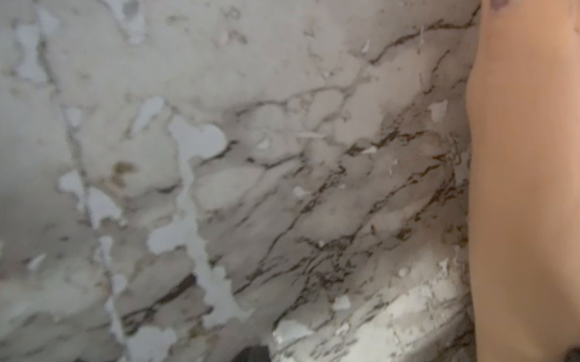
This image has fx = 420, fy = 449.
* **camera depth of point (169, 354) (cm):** 10.1
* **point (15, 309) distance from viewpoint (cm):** 9.0
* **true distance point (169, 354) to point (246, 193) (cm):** 3.3
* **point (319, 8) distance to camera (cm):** 9.5
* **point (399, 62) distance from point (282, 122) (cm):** 3.4
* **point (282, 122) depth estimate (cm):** 9.8
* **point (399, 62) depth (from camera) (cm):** 10.5
